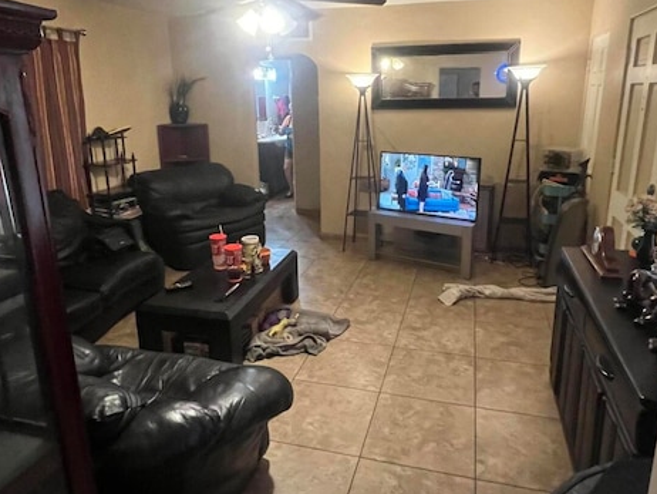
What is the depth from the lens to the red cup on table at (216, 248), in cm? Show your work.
Opposite edges: (218, 231), (218, 271)
True size across the view ~ 26.7 cm
Size in pixels = 271 - 231 = 40 px
Focal length ~ 490 px
Distance = focal length * true size / size in pixels = 490 * 26.7 / 40 = 327.1 cm
